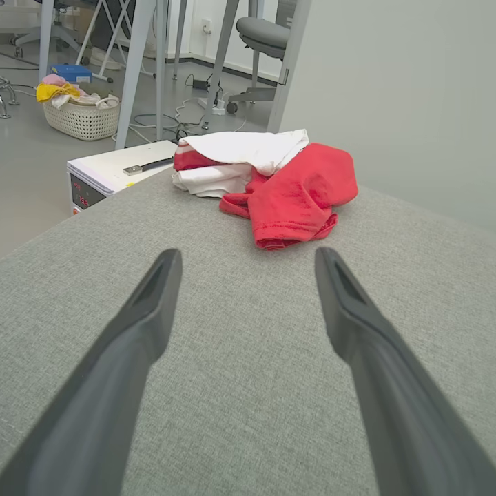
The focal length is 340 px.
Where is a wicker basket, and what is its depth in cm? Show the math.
Pixel: (85, 121)
Opposite edges: (81, 105), (84, 140)
Size in the image = sqrt((84 - 81)^2 + (140 - 105)^2) = 35 px
Real size: about 12.9 cm
Distance = focal length * real size / size in the image = 340 * 12.9 / 35 = 125.3 cm
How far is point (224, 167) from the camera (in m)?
0.376
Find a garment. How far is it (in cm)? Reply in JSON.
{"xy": [287, 202], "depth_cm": 31.5}
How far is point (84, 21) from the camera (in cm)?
222.8
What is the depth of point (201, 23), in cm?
298.4
